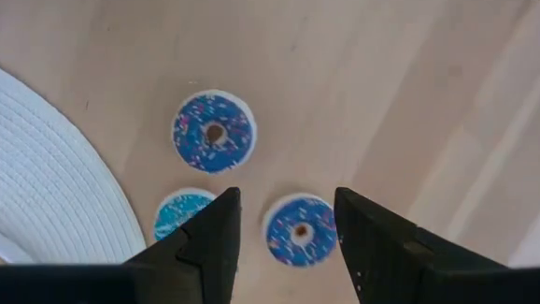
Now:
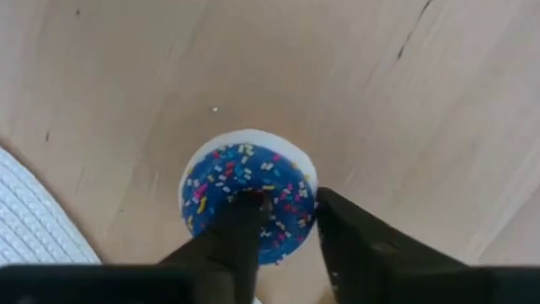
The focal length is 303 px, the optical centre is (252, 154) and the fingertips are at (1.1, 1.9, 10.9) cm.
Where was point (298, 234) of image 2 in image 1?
[243, 147]
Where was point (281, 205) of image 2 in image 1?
[232, 130]
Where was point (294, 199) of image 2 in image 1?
[239, 125]
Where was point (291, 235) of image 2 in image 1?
[238, 147]
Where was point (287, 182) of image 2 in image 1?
[232, 114]
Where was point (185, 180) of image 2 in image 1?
[176, 116]
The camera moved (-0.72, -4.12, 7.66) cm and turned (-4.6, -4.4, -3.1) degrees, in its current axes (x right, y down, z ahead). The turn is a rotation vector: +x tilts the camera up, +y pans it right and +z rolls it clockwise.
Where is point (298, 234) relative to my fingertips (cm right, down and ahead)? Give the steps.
Same point in image 1: (243, 147)
Lens distortion: small
Without the rotation = (243, 147) rotated by (4.6, 4.4, 3.1) degrees = (267, 123)
Parallax in y = 123 - 234 = -111 px
Pixels from centre = 123 - 154 = -31 px
Depth = (focal length * move down - pixels from centre * move ahead) / parallax = (303 * (-4.12) - (-31) * 7.66) / (-111) = (-1248.36 - (-237.46)) / (-111) = -1010.9 / (-111) = 9.1 cm
Right of the camera = (x - centre x) * depth / focal length = (298 - 252) * 9.1 / 303 = 1.4 cm
Down from the camera = (y - centre y) * depth / focal length = (234 - 154) * 9.1 / 303 = 2.4 cm
Offset = (right, down, depth) - fingertips = (1.4, 2.4, 9.1) - (1.1, 1.9, 10.9) = (0.3, 0.5, -1.8) cm
Between the fingers? yes
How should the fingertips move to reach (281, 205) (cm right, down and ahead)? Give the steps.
Same point in image 1: (232, 130)
Lens distortion: small
Without the rotation = (232, 130) rotated by (4.6, 4.4, 3.1) degrees = (257, 105)
Parallax in y = 105 - 205 = -100 px
Pixels from centre = 105 - 154 = -49 px
Depth = (focal length * move down - pixels from centre * move ahead) / parallax = (303 * (-4.12) - (-49) * 7.66) / (-100) = (-1248.36 - (-375.34)) / (-100) = -873.02 / (-100) = 8.7 cm
Right of the camera = (x - centre x) * depth / focal length = (281 - 252) * 8.7 / 303 = 0.8 cm
Down from the camera = (y - centre y) * depth / focal length = (205 - 154) * 8.7 / 303 = 1.5 cm
Offset = (right, down, depth) - fingertips = (0.8, 1.5, 8.7) - (1.1, 1.9, 10.9) = (-0.3, -0.4, -2.2) cm
Between the fingers? maybe
